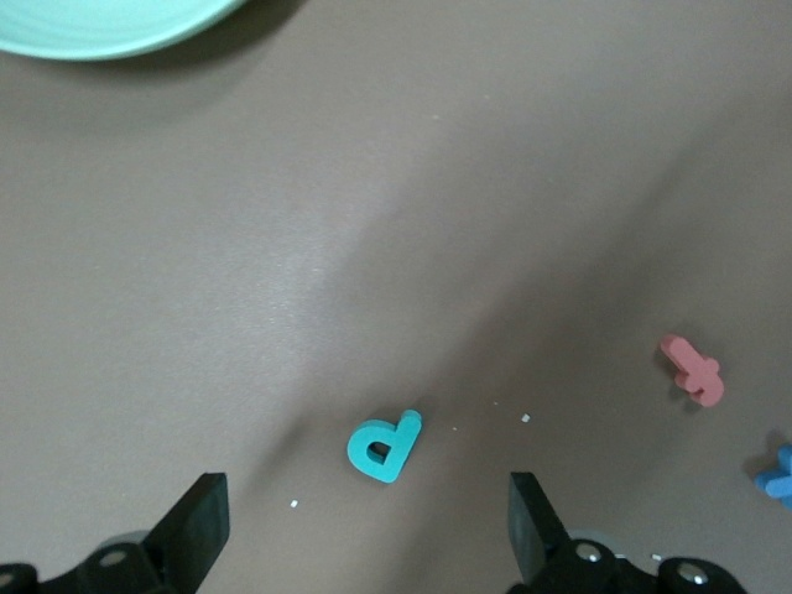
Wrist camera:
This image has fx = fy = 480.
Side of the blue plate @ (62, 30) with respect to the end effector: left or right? left
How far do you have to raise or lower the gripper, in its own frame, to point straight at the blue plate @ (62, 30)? up: 16.6 centimetres
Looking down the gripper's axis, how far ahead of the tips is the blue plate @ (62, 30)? 3.7 centimetres
